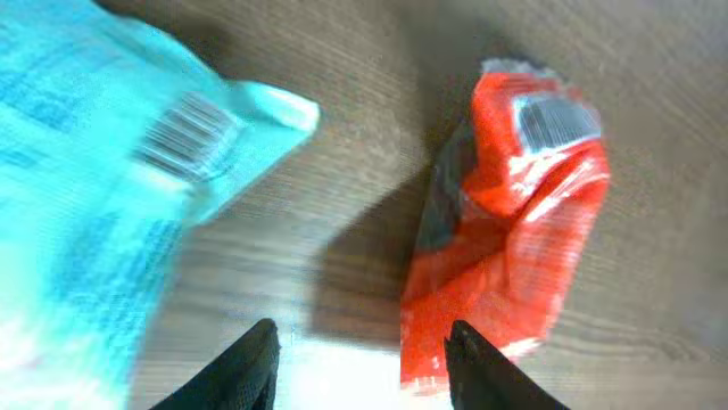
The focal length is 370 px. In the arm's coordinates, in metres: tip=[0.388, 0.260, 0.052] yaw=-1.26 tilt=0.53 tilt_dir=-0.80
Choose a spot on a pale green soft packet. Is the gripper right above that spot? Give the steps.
Pale green soft packet: at (99, 211)
Spot straight below the gripper: (294, 267)
Gap right in the picture ≈ -0.052 m
Gap up in the picture ≈ 0.037 m
Picture right, in the arm's axes = (cos(yaw), sin(yaw)) = (cos(-1.26), sin(-1.26)) = (0.306, -0.952)
Picture up, in the arm's axes = (-sin(yaw), cos(yaw)) = (0.952, 0.306)
Move = gap right × picture right + gap up × picture up = -0.052 × (0.306, -0.952) + 0.037 × (0.952, 0.306) = (0.019, 0.061) m
Target = tip + move = (0.388, 0.260) + (0.019, 0.061) = (0.407, 0.321) m
Length of the move = √(0.019² + 0.061²) = 0.064 m
Lined up (within 0.02 m)? 0.064 ≥ 0.02, so no
